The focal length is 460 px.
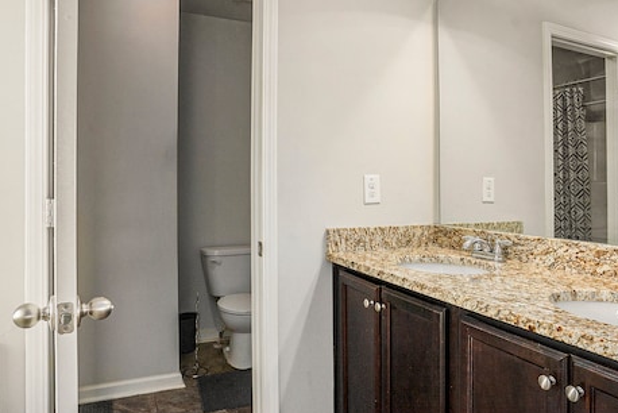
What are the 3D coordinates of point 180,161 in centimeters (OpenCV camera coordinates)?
(-98, -35, 362)

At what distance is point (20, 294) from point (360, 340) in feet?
3.88

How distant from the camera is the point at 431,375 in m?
1.40

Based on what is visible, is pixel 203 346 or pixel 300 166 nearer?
pixel 300 166

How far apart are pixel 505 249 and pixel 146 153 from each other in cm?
202

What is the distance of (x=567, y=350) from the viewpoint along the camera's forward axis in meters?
0.98

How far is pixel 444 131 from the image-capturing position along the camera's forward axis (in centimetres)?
211

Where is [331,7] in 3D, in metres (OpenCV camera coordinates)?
(0.10, -0.85, 1.93)

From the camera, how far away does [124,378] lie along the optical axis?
2770 mm

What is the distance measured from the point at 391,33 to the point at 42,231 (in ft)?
5.31

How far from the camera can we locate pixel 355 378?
1853mm

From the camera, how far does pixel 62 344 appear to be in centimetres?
91

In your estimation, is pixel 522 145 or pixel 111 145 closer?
pixel 522 145

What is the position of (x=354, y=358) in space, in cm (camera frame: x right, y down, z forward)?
(18, 60, 186)

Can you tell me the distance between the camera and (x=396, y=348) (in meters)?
1.58

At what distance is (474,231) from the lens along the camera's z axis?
1.99 m

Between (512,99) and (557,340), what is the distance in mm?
1176

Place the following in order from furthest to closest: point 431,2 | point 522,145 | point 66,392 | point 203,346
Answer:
point 203,346, point 431,2, point 522,145, point 66,392

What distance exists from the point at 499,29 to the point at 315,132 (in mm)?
911

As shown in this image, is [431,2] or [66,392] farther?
[431,2]

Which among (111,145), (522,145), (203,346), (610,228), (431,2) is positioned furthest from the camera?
(203,346)

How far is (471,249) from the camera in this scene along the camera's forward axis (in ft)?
6.26

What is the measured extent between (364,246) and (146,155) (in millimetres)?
1463
